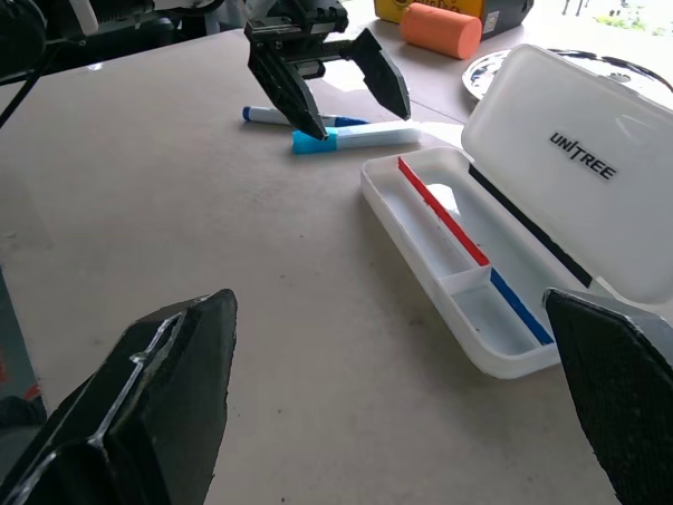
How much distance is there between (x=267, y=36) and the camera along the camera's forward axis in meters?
0.296

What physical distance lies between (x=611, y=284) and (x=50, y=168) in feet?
1.447

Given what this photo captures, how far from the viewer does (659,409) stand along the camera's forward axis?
6.5 cm

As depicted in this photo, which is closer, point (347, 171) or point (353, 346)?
point (353, 346)

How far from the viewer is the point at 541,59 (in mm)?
271

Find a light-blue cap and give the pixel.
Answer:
(314, 142)

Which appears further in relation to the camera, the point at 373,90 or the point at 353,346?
the point at 373,90

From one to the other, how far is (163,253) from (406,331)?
175mm

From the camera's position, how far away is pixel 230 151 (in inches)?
15.78

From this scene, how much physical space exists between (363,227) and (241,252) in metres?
0.086

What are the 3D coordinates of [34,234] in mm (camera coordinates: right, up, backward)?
(-225, 13, -325)

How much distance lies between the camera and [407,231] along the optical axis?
0.300 meters

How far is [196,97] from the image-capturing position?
1.601 ft

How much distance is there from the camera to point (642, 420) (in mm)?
68

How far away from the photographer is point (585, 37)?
581 millimetres

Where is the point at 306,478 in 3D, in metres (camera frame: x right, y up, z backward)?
(-0.013, -0.100, -0.191)

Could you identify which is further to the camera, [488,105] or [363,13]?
[363,13]

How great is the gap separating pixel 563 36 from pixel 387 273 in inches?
20.27
